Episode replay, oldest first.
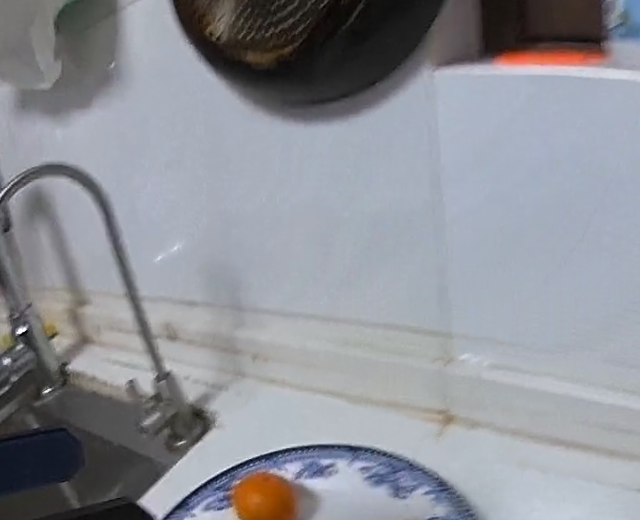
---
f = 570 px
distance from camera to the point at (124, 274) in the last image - 42.5 cm
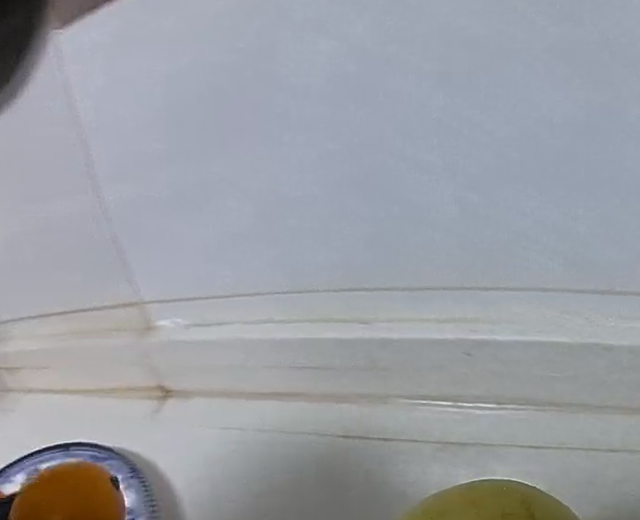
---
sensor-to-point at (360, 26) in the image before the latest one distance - 30.6 cm
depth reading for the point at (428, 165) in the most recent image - 25.1 cm
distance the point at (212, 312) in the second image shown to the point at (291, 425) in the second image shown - 8.4 cm
